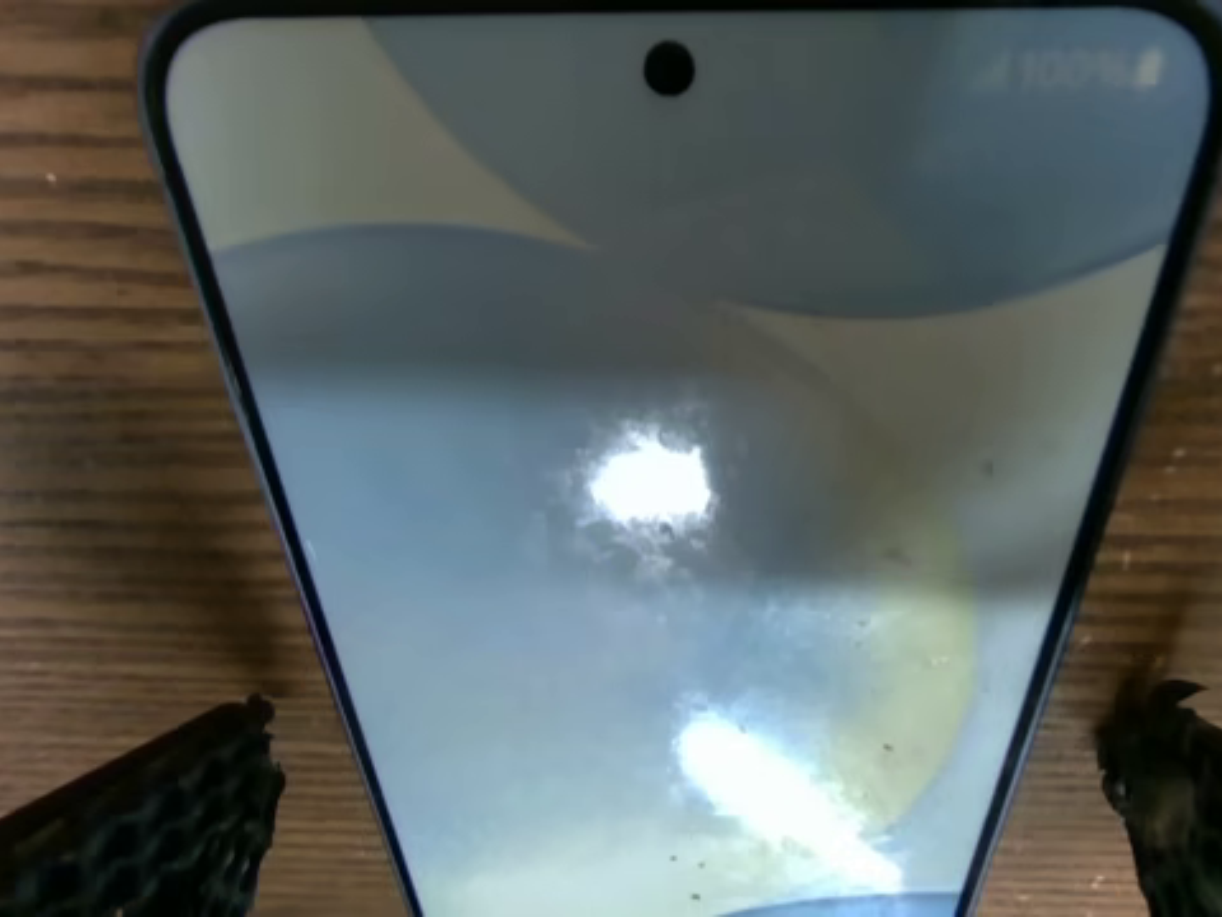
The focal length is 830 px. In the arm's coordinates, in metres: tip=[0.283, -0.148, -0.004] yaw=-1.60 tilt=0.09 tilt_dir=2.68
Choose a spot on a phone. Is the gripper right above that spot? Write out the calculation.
Phone: at (693, 281)
Where the gripper would land: (663, 720)
Error right in the image ~ 0.001 m
Error up in the image ~ 0.055 m
Image right, in the arm's axes = (cos(yaw), sin(yaw)) = (cos(-1.60), sin(-1.60)) = (-0.029, -1.000)
Image up, in the arm's axes = (-sin(yaw), cos(yaw)) = (1.000, -0.029)
Move = error right * image right + error up * image up = 0.001 * (-0.029, -1.000) + 0.055 * (1.000, -0.029) = (0.055, -0.003) m
Target = tip + move = (0.283, -0.148) + (0.055, -0.003) = (0.338, -0.151) m
Length of the move = sqrt(0.055**2 + (-0.003)**2) = 0.055 m
Lined up (within 0.02 m)? 0.055 >= 0.02, so no
